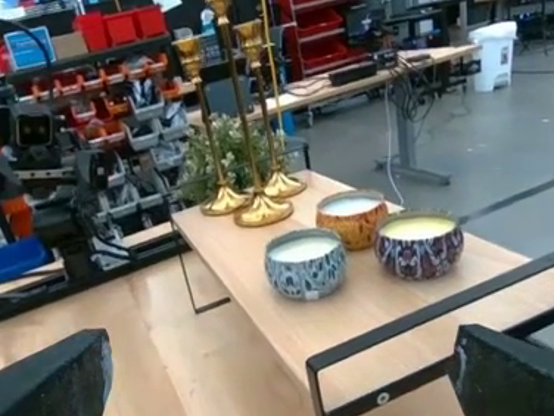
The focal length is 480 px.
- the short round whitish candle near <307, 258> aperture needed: 2.3in.
